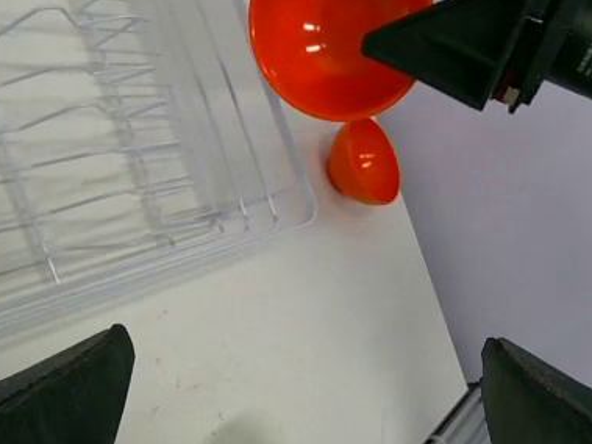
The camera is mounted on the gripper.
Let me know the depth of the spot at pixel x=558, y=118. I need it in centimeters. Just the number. 78.8
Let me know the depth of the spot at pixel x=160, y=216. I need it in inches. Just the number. 21.1
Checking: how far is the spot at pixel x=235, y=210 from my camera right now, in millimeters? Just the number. 613
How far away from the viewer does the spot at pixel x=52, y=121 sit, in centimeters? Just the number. 48.3
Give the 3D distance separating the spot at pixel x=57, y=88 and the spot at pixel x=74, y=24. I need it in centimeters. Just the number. 6.6
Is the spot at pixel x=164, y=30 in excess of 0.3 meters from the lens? Yes
